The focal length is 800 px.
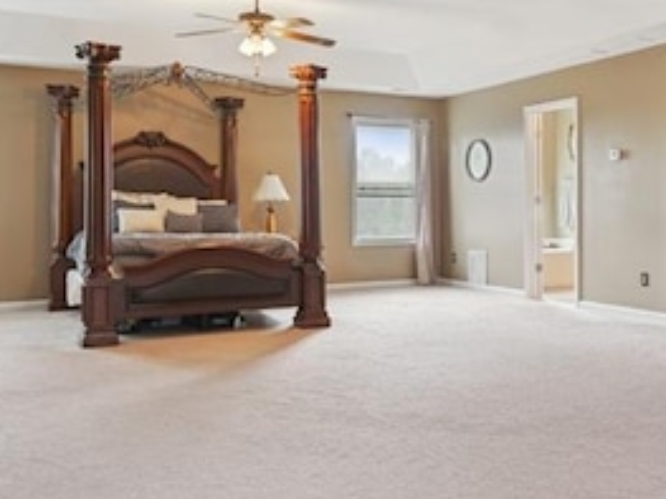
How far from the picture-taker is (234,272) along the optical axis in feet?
21.4

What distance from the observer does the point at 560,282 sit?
30.4 feet

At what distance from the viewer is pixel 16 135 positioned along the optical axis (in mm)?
8102

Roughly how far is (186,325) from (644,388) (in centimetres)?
400

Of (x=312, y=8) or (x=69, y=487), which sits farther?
(x=312, y=8)

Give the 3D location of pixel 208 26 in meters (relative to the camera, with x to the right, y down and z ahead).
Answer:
(-1.09, -2.04, 7.36)

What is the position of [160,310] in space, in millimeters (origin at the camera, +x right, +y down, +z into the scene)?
(-1261, 443, 6342)

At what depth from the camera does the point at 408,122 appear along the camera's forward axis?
9.57 meters

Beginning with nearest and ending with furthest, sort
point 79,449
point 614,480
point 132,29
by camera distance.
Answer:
point 614,480 → point 79,449 → point 132,29

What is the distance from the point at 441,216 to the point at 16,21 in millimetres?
5042

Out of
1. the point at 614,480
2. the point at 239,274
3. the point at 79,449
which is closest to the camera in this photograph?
the point at 614,480

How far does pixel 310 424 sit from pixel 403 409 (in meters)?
0.50

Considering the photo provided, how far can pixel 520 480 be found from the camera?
2886 millimetres

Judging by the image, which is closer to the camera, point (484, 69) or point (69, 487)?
point (69, 487)

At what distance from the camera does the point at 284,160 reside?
9.08m

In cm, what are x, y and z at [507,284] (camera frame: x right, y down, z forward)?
(194, 39, 863)

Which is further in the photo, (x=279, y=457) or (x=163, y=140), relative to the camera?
(x=163, y=140)

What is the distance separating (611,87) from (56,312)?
5.60 m

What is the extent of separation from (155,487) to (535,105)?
6227 millimetres

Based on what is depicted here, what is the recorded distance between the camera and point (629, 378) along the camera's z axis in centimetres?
441

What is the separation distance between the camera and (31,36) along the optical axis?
24.6 ft

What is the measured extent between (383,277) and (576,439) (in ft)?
20.9

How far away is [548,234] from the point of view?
9.95 meters
